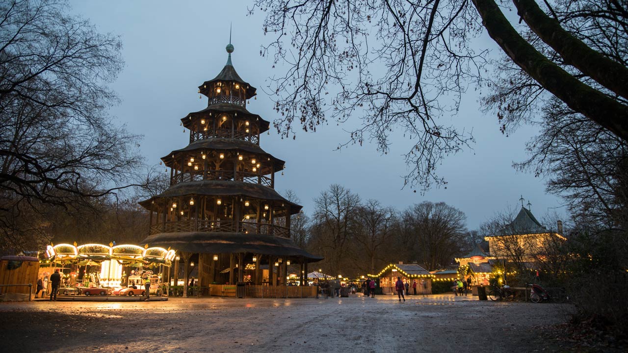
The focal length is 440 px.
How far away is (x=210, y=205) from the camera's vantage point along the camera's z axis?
120 ft

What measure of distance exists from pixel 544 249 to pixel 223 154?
906 inches

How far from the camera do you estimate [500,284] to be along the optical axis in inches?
1198

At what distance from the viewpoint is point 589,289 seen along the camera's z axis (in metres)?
9.19

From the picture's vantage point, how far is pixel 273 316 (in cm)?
1445

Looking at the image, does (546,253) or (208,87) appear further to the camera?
(208,87)

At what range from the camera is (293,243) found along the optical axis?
35.4m

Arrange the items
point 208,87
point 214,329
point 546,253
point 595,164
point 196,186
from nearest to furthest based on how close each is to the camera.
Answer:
point 214,329 < point 595,164 < point 546,253 < point 196,186 < point 208,87

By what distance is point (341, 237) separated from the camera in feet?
188

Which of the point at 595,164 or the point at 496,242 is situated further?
the point at 496,242

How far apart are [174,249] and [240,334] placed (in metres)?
20.1

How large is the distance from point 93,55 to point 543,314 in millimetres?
16129

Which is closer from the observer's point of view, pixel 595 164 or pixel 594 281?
pixel 594 281

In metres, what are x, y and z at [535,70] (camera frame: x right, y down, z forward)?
(2.76, -1.33, 5.51)

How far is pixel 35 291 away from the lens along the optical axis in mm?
25922

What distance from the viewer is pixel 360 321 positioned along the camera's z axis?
13266mm

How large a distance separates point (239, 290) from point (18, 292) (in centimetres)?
1255

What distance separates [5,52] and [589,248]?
56.2 feet

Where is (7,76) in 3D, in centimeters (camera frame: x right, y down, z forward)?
(-746, -243, 1074)

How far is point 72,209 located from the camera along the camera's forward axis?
15570 mm

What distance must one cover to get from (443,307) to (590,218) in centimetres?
717

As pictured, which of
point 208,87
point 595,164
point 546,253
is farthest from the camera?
point 208,87

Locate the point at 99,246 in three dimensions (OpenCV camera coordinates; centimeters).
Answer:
(-1241, 407, 2550)
